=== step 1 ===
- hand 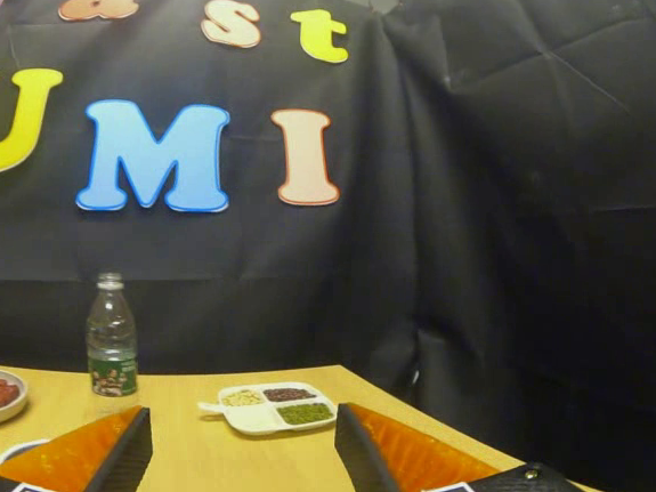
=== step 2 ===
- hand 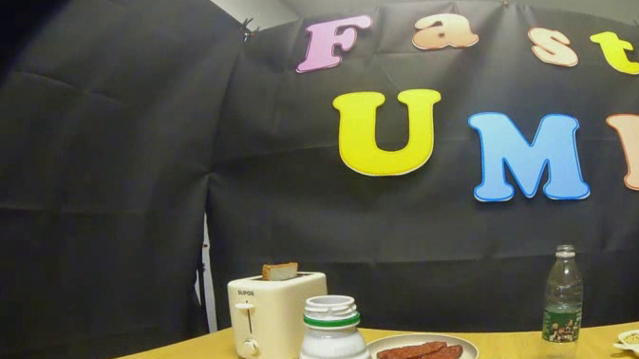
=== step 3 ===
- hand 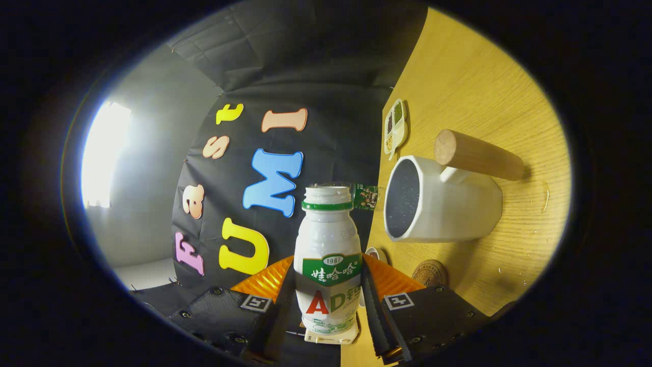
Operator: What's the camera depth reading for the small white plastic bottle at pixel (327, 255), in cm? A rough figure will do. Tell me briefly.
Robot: Depth: 10 cm.
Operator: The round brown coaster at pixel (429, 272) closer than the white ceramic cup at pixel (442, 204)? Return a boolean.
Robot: false
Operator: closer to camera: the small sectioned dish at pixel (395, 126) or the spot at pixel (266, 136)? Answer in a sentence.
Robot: The small sectioned dish at pixel (395, 126) is the nearer one.
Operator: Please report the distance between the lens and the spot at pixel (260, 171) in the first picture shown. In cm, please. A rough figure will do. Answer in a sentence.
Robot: It's roughly 95 cm from the lens.
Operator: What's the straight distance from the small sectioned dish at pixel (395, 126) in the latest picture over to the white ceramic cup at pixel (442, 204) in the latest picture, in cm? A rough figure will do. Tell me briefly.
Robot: ~44 cm
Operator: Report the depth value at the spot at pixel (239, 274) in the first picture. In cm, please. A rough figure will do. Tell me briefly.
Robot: Roughly 90 cm.
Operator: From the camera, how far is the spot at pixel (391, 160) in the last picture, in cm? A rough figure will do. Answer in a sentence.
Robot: It's roughly 48 cm from the lens.
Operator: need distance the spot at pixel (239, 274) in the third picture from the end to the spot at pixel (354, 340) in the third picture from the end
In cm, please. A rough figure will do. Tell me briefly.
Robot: ~41 cm
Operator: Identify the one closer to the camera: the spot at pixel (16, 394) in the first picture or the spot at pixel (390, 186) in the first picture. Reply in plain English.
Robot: Looks like the spot at pixel (16, 394) in the first picture.
